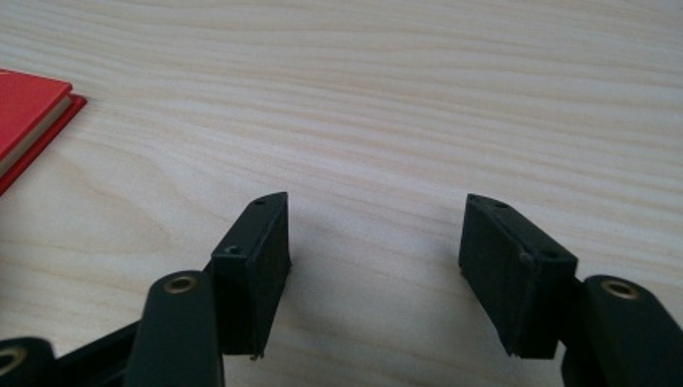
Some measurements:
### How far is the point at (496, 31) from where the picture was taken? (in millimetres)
170 mm

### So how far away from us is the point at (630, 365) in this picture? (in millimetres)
47 mm

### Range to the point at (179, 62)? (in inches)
6.2 in

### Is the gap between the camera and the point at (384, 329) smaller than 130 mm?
Yes

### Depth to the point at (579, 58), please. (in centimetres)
15.9 cm

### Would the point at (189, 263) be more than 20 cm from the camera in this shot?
No

